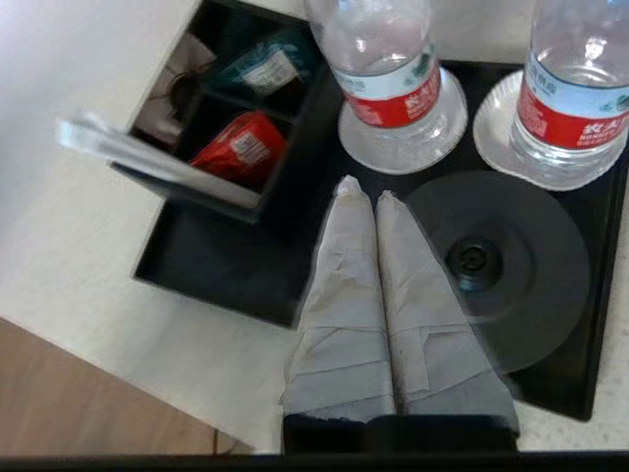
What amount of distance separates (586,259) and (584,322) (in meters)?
0.038

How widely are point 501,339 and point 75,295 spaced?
360mm

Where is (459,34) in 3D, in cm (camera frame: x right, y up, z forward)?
(12.2, 16.8, 34.2)

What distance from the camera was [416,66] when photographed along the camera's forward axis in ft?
0.719

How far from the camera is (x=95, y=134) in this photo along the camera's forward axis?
27.1 centimetres

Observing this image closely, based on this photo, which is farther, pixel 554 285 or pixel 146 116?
pixel 146 116

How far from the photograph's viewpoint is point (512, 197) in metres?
0.262

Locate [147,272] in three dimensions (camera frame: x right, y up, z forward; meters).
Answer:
(-0.143, -0.031, 0.368)

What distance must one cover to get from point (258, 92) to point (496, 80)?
0.183 m

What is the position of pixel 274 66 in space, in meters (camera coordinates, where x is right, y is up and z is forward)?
(-0.030, 0.128, 0.319)

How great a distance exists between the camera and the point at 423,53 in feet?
0.706

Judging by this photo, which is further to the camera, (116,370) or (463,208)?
(116,370)

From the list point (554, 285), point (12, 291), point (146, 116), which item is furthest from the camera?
point (12, 291)

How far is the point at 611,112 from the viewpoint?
0.609ft

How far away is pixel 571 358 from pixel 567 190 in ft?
0.334

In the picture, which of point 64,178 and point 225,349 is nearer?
point 225,349

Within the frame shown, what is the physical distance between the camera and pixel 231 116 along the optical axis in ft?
1.059

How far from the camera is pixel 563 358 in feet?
0.783

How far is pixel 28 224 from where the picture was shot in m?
0.439

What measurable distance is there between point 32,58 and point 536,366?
0.640 m

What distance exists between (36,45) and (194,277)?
419 mm

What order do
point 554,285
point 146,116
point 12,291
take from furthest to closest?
point 12,291, point 146,116, point 554,285

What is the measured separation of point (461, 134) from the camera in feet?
0.962
